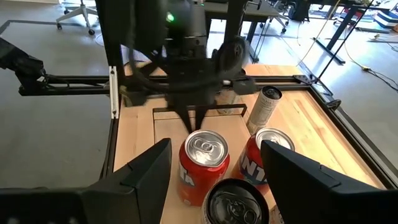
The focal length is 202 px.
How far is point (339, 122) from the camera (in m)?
0.710
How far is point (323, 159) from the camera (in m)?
0.601
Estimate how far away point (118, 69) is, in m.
0.604
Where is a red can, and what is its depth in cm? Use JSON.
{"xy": [203, 163], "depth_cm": 23.4}
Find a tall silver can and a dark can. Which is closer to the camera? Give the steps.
Tall silver can: at (264, 109), depth: about 54.4 cm
Dark can: at (236, 202), depth: about 17.1 cm
Comparison: 17.1 < 54.4
Closer to the camera: dark can
